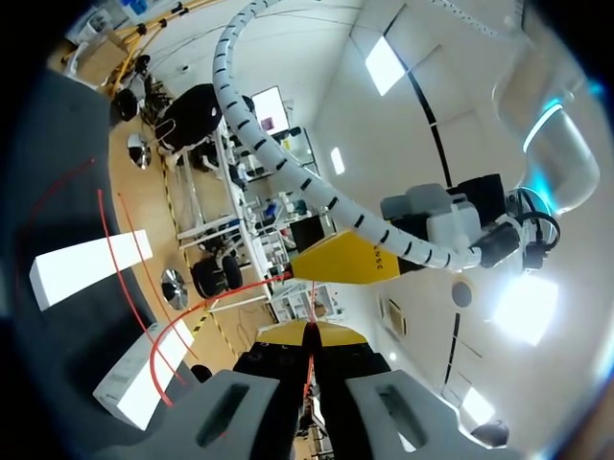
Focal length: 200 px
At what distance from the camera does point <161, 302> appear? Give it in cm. Approx. 119.9 cm
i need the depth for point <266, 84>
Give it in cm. Approx. 275.6 cm
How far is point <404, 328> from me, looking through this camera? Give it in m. Approx. 3.411 m
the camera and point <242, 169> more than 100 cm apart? Yes
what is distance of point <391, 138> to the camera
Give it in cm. Approx. 218.5 cm
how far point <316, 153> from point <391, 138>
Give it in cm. Approx. 376.7 cm
